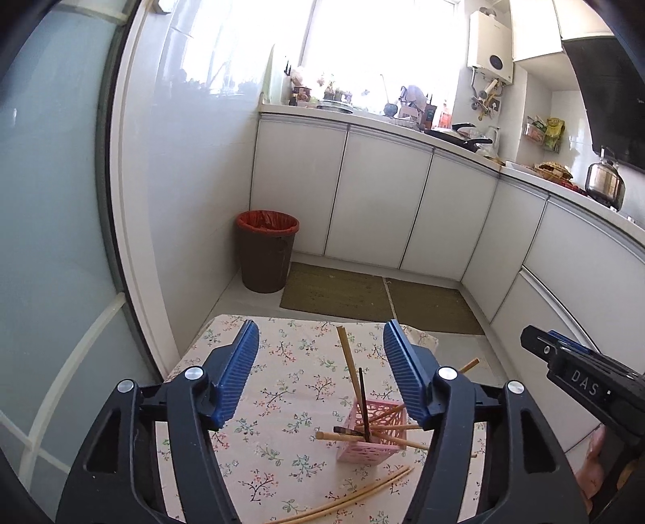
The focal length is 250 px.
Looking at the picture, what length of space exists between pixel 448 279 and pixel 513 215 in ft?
1.78

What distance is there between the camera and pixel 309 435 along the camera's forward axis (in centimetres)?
32.5

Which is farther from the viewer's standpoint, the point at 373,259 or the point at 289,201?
the point at 373,259

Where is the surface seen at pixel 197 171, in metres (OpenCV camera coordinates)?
(-0.347, -0.254, 0.593)

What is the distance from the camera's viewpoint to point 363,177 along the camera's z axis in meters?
1.05

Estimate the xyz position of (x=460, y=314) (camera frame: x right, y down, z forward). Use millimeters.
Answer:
(712, 264, 1131)

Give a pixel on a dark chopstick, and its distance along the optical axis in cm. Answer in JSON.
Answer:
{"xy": [363, 396], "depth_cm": 28.3}

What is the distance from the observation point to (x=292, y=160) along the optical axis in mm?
1032

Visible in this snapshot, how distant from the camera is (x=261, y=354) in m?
0.46

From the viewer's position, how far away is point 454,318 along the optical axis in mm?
1096

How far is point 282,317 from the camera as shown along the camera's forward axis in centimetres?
94.1

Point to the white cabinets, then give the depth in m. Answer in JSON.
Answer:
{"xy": [383, 202], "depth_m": 1.099}

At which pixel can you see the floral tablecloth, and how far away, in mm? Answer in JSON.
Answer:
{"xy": [282, 387], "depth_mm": 401}

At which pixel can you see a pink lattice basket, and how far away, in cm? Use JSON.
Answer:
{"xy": [369, 445], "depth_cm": 24.0}

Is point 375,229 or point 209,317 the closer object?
point 209,317

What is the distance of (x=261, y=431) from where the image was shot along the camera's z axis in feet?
1.03

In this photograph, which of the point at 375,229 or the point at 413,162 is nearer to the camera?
the point at 413,162

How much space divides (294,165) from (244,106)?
1.178ft

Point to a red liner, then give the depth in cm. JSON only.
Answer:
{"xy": [270, 220], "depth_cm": 109.4}

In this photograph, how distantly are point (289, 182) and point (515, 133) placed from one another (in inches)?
58.14

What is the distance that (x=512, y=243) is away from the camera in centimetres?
86.2

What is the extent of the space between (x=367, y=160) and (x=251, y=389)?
3.201ft
